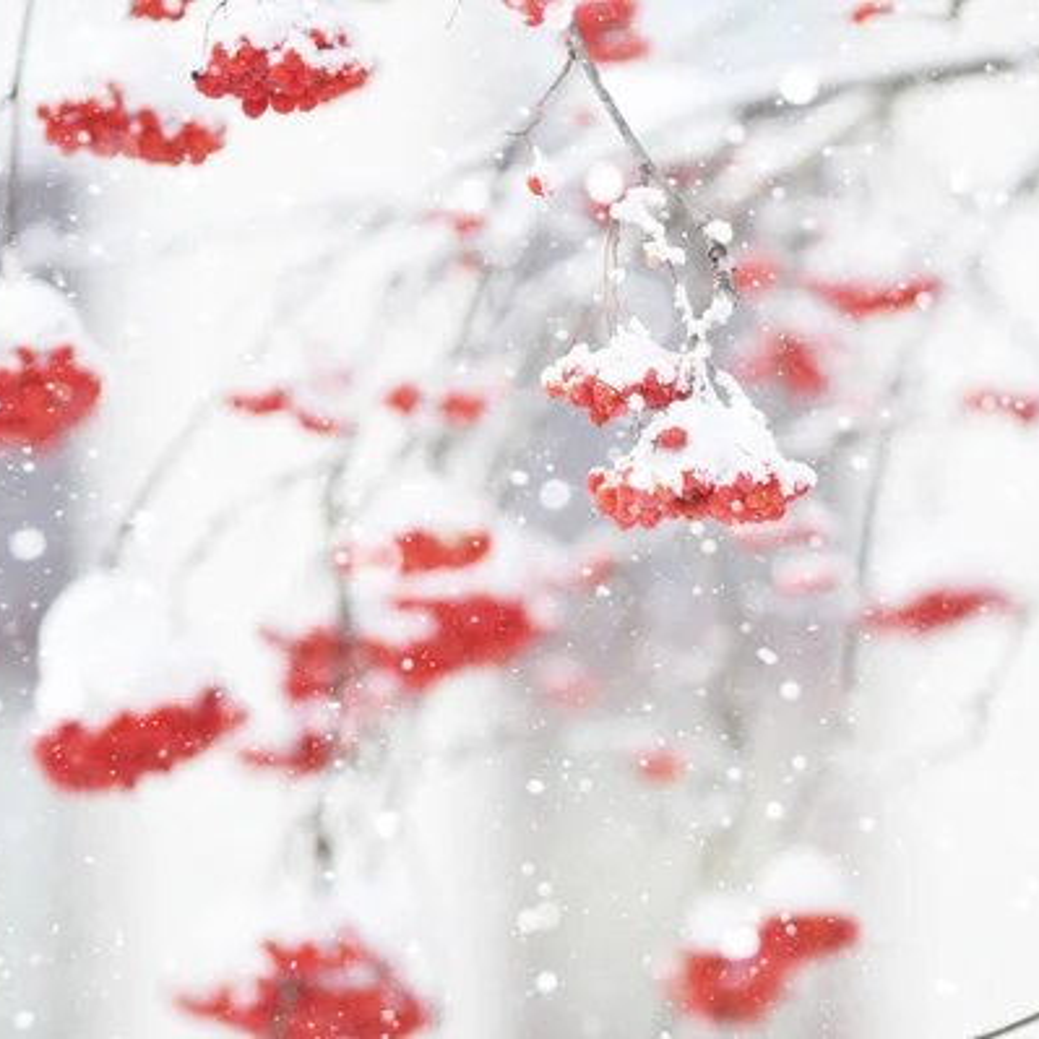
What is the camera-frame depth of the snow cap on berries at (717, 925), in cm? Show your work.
Edge pixels: (684, 927), (758, 927)
Actual span across the view ≈ 3.8 cm
Apparent span = 758 - 684 = 74 px
Focal length ≈ 5800 px
Depth = focal length * actual span / apparent span = 5800 * 3.8 / 74 = 297.8 cm
